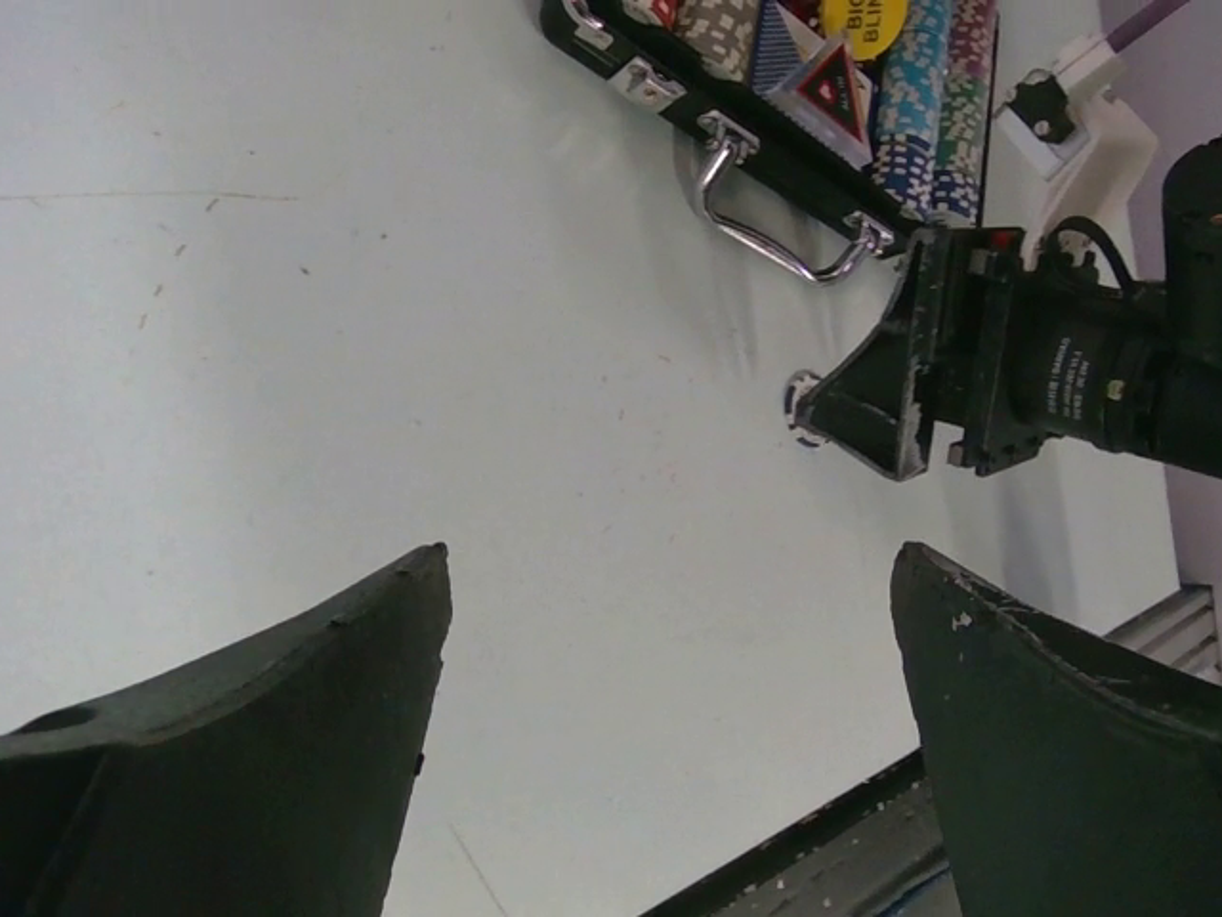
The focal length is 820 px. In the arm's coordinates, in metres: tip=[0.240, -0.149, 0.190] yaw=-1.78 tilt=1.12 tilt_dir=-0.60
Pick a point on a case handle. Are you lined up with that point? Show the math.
Case handle: pixel (734, 142)
Where the gripper would land if it went straight down: (355, 563)
Gap right in the picture ~ 0.154 m
Gap up in the picture ~ 0.194 m
Picture right, in the arm's axes = (cos(yaw), sin(yaw)) = (cos(-1.78), sin(-1.78)) = (-0.208, -0.978)
Picture up, in the arm's axes = (-sin(yaw), cos(yaw)) = (0.978, -0.208)
Move = gap right * picture right + gap up * picture up = 0.154 * (-0.208, -0.978) + 0.194 * (0.978, -0.208) = (0.158, -0.191) m
Target = tip + move = (0.240, -0.149) + (0.158, -0.191) = (0.398, -0.340) m
Distance to move = sqrt(0.158**2 + (-0.191)**2) = 0.248 m
Lined up (within 0.02 m)? 0.248 >= 0.02, so no
